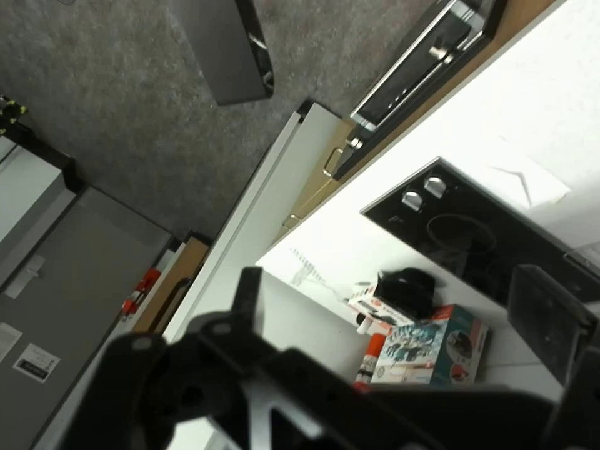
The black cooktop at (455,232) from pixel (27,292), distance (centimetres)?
about 425.0 centimetres
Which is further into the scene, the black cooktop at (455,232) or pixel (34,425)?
pixel (34,425)
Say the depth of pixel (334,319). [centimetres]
about 178.9 centimetres
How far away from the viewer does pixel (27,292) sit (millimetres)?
about 4144 millimetres
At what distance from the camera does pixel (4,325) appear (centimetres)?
about 400.0 centimetres
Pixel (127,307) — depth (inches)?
about 166.5 inches
